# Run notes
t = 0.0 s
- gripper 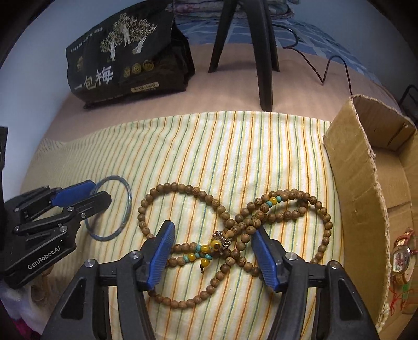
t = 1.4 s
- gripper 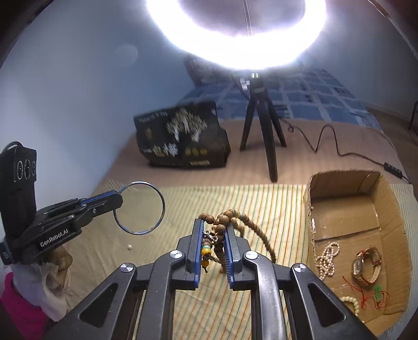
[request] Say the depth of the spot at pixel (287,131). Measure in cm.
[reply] 39.6cm
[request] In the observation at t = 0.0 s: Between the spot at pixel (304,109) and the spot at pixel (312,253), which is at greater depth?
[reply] the spot at pixel (304,109)
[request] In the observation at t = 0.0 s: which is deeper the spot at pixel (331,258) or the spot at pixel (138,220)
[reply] the spot at pixel (138,220)
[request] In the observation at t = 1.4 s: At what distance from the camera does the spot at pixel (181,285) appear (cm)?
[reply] 6.5cm
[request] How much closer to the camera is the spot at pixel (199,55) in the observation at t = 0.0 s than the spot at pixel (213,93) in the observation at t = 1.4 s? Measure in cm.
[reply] 53.3cm
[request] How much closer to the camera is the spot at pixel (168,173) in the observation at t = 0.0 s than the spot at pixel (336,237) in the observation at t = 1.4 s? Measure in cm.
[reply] 4.2cm
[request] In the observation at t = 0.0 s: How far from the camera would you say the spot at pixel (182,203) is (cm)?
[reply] 12.9cm
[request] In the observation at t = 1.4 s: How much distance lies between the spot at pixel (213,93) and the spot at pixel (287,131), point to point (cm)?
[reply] 55.7cm
